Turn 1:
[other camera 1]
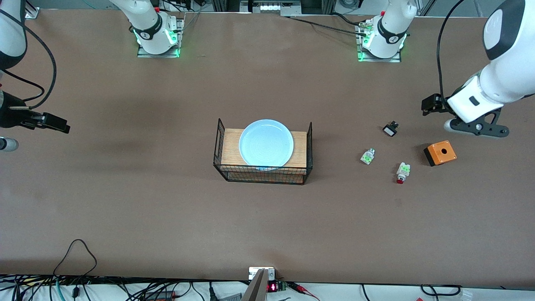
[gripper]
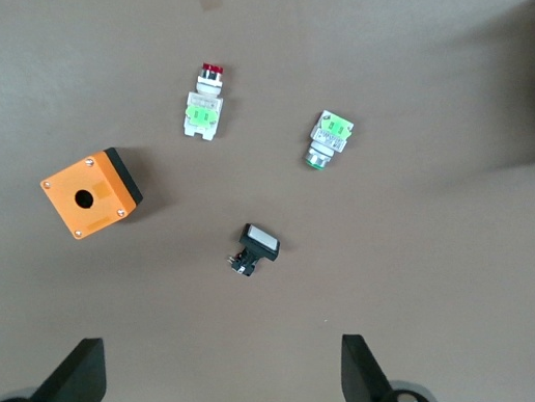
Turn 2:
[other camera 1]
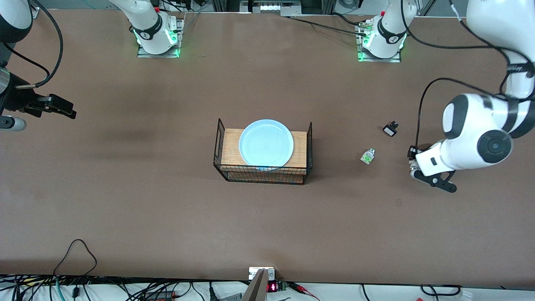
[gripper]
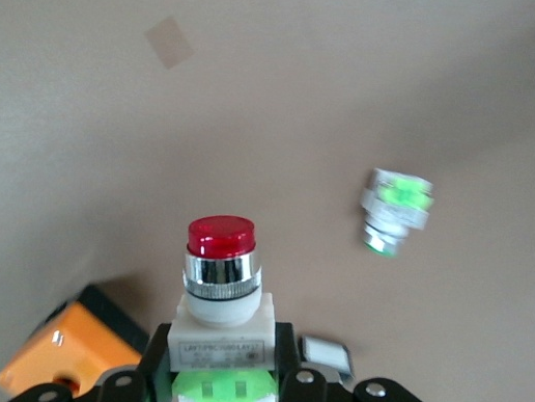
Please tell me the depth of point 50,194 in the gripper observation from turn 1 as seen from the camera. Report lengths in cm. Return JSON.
{"value_cm": 43.6}
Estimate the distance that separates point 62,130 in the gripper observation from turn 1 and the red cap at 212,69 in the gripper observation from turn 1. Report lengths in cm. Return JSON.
{"value_cm": 20.2}
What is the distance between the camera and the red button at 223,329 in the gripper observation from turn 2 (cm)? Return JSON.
{"value_cm": 13.9}
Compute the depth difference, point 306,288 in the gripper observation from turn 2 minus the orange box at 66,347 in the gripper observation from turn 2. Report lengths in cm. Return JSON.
{"value_cm": 6.8}
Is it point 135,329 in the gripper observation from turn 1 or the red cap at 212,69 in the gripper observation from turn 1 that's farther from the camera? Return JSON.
{"value": "point 135,329 in the gripper observation from turn 1"}
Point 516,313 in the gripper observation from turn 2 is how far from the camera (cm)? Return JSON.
{"value_cm": 37.9}
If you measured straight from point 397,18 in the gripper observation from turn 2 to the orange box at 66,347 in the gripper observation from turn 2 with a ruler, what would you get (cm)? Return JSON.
{"value_cm": 33.4}
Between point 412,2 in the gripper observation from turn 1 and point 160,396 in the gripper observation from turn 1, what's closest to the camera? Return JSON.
{"value": "point 412,2 in the gripper observation from turn 1"}
